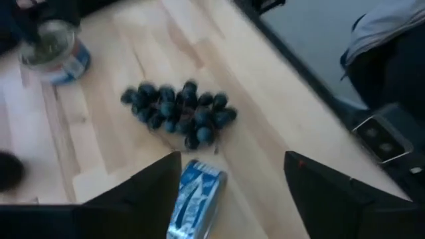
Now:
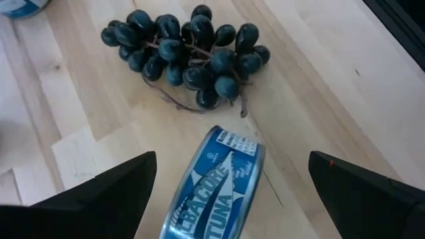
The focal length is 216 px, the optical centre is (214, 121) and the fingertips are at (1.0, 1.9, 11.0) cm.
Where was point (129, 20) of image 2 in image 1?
[140, 88]
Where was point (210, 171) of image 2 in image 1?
[187, 183]
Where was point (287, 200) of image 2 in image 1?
[248, 215]
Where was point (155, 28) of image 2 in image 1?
[158, 94]
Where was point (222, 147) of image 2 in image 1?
[196, 170]
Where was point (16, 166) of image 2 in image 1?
[41, 195]
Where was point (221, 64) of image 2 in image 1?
[201, 119]
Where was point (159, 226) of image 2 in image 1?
out of view
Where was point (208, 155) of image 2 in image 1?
[187, 174]
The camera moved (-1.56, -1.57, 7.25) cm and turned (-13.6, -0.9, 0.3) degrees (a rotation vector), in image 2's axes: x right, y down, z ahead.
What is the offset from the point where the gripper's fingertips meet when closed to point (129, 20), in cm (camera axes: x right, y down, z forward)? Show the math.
In image 1: (140, 88)
Lens distortion: small, but the parallax is too slight for a reliable depth
Depth ≈ 18.4 cm
Right of the camera = (x − centre x) × depth / focal length = (129 − 214) × 18.4 / 216 = -7.2 cm
Down from the camera = (y − centre y) × depth / focal length = (20 − 121) × 18.4 / 216 = -8.6 cm
Offset = (right, down, depth) − fingertips = (-7.2, -8.6, 18.4) − (1.0, 1.9, 11.0) = (-8.2, -10.5, 7.4) cm
Between the fingers? no
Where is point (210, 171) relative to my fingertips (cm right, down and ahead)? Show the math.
In image 1: (187, 183)
Lens distortion: small
Corrected for the turn = (187, 183) rotated by (13.6, 0.9, -0.3) degrees = (192, 130)
Parallax in y = 130 − 171 = -41 px
Pixels from centre = 130 − 121 = 9 px
Depth = (focal length × move down − pixels from centre × move ahead) / parallax = (216 × (-1.57) − 9 × 7.25) / (-41) = (-339.12 − 65.25) / (-41) = -404.37 / (-41) = 9.9 cm
Right of the camera = (x − centre x) × depth / focal length = (210 − 214) × 9.9 / 216 = -0.2 cm
Down from the camera = (y − centre y) × depth / focal length = (171 − 121) × 9.9 / 216 = 2.3 cm
Offset = (right, down, depth) − fingertips = (-0.2, 2.3, 9.9) − (1.0, 1.9, 11.0) = (-1.2, 0.4, -1.1) cm
Between the fingers? yes
